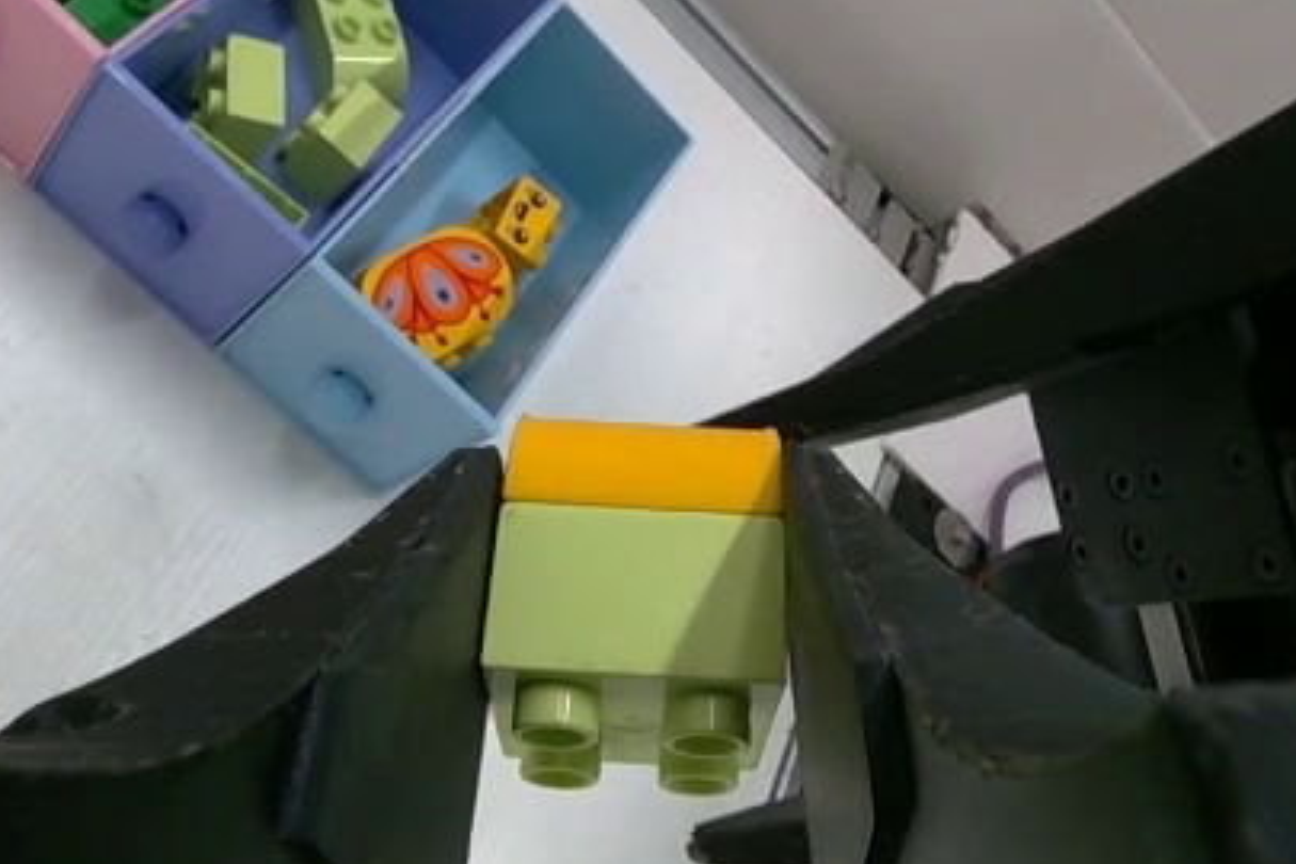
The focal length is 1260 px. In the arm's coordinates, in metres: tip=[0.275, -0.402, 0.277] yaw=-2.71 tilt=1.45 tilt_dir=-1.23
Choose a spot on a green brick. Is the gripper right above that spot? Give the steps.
Green brick: pixel (350, 30)
Spot straight below the gripper: (635, 474)
Gap right in the image ≈ 0.034 m, ignoring height (the point only appears left of the landing spot because of the viewpoint)
Gap up in the image ≈ 0.266 m
Image right, in the arm's axes = (cos(yaw), sin(yaw)) = (cos(-2.71), sin(-2.71)) = (-0.908, -0.418)
Image up, in the arm's axes = (-sin(yaw), cos(yaw)) = (0.418, -0.908)
Move = gap right · image right + gap up · image up = 0.034 · (-0.908, -0.418) + 0.266 · (0.418, -0.908) = (0.080, -0.256) m
New position = tip + move = (0.275, -0.402) + (0.080, -0.256) = (0.355, -0.658) m
Length of the move = √(0.080² + (-0.256)²) = 0.268 m
Lined up (within 0.02 m)? 0.268 ≥ 0.02, so no
